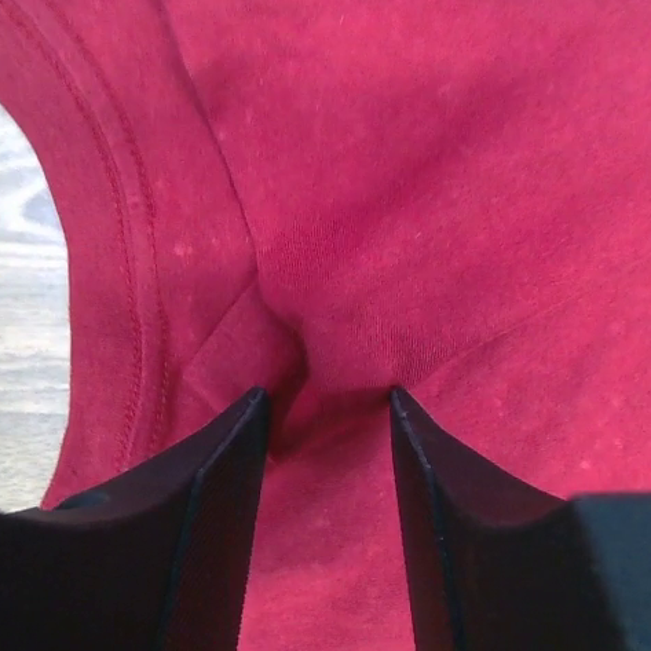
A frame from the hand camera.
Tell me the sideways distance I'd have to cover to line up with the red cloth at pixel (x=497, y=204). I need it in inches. 1.8in right
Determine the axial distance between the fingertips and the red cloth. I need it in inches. around 1.4in
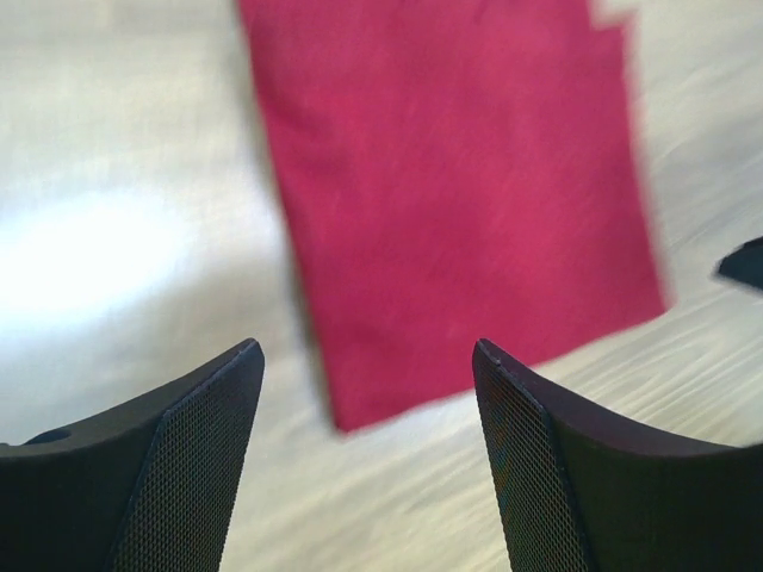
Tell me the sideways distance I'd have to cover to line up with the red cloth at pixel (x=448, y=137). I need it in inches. 1.7in right
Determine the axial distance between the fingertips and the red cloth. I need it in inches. around 6.2in
